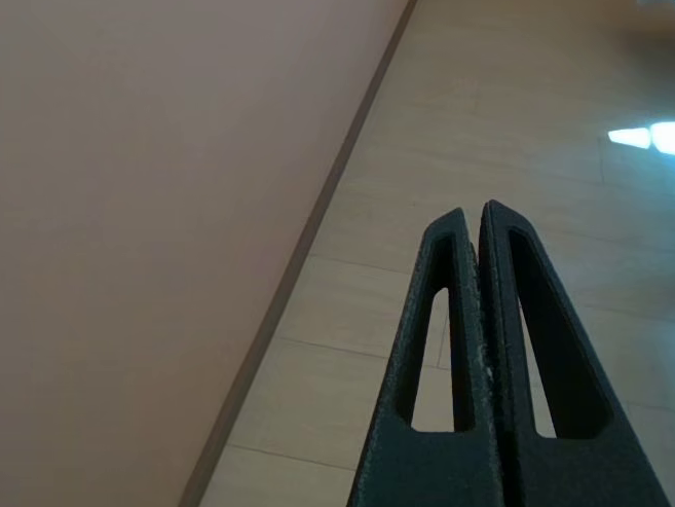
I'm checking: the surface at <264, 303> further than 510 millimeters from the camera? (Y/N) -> Y
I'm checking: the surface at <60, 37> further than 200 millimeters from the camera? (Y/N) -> Y
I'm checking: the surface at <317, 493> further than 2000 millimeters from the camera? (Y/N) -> N
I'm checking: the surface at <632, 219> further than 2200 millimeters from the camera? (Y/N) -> N
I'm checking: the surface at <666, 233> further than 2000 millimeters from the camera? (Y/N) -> N
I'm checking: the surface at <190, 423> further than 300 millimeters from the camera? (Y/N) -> Y
